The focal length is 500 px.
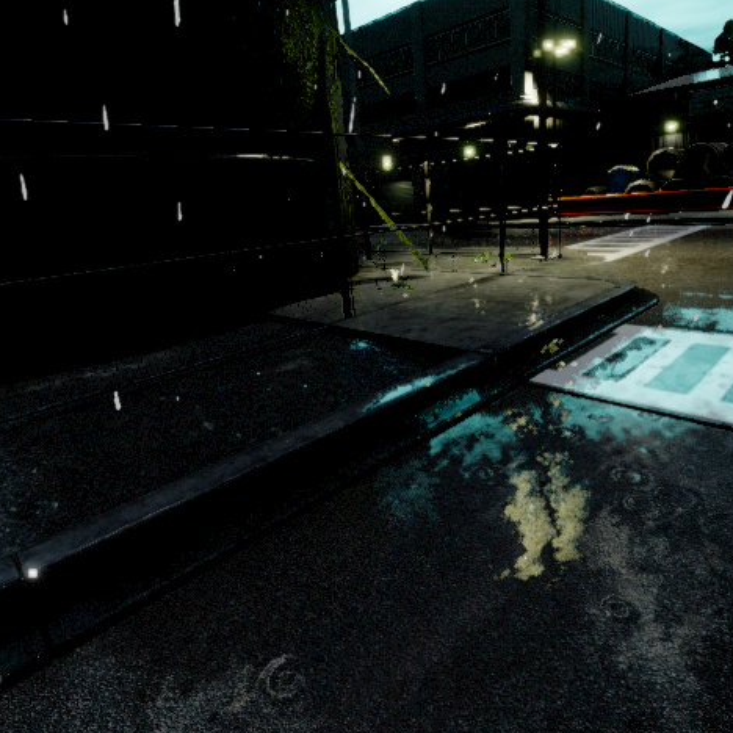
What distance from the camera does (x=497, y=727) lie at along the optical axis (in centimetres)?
216

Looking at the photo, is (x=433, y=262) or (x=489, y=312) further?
(x=433, y=262)

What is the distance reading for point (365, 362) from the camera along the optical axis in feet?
22.3

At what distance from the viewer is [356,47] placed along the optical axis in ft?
124

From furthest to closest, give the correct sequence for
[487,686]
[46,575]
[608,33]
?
[608,33], [46,575], [487,686]

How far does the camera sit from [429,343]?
6590 mm

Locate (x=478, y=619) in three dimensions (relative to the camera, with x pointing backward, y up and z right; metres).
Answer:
(-2.68, -1.30, 0.59)

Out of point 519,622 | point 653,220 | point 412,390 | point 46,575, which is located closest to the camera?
point 519,622

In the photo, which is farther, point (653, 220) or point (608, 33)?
point (608, 33)

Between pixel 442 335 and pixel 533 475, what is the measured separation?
3.25m

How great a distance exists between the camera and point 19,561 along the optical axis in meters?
3.16

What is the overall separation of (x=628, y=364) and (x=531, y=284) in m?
4.28

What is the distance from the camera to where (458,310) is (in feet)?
26.8

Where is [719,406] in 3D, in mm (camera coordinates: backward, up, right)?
(-4575, -367, 3353)

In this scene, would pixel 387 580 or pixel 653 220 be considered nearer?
pixel 387 580

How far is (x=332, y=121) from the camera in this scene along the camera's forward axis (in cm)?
1117

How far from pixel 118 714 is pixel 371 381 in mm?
4361

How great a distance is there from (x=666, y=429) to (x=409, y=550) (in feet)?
8.64

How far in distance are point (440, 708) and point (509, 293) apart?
25.5ft

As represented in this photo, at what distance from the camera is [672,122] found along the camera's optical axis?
3142 cm

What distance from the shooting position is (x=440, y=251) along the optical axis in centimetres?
1833

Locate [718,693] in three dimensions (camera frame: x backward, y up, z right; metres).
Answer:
(-2.16, -1.38, 1.50)

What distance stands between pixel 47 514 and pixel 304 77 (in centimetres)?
931
